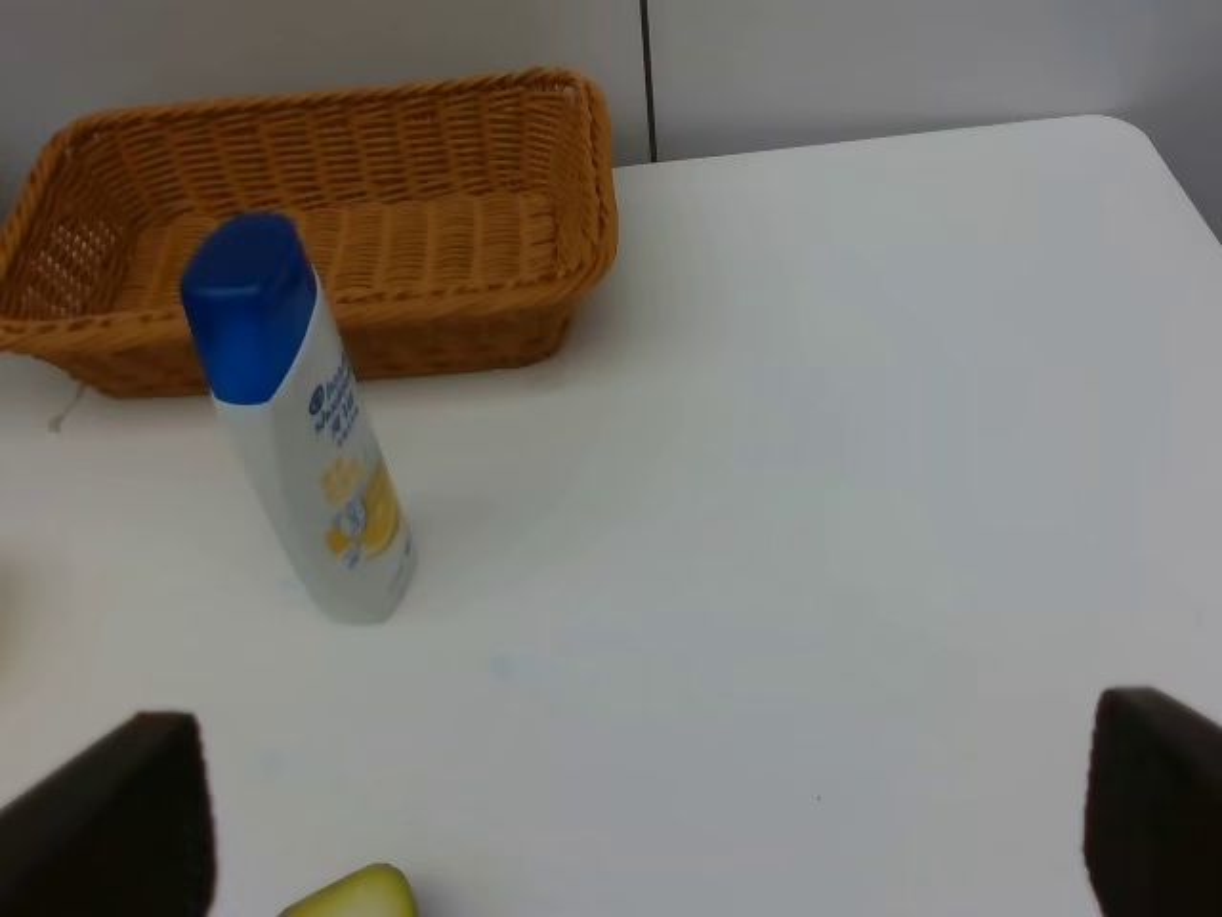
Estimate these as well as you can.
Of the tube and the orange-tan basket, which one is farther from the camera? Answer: Between the orange-tan basket and the tube, the greater distance from the camera belongs to the orange-tan basket.
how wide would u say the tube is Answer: The tube is roughly 4.5 centimeters across.
